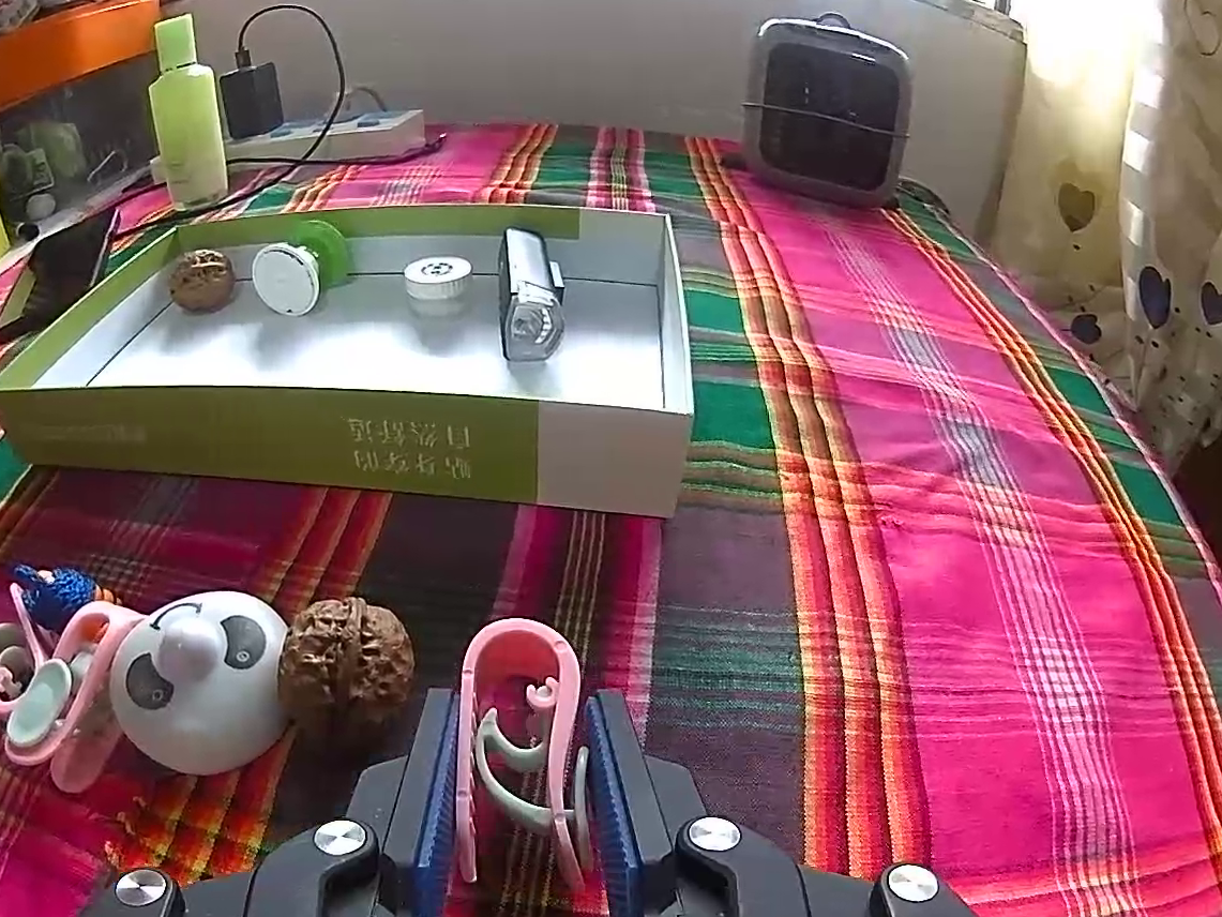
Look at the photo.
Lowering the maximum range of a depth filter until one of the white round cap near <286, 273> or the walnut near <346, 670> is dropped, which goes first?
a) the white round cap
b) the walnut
a
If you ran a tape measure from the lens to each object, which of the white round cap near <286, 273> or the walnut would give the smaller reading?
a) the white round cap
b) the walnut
b
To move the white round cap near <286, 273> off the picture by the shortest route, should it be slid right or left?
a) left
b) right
a
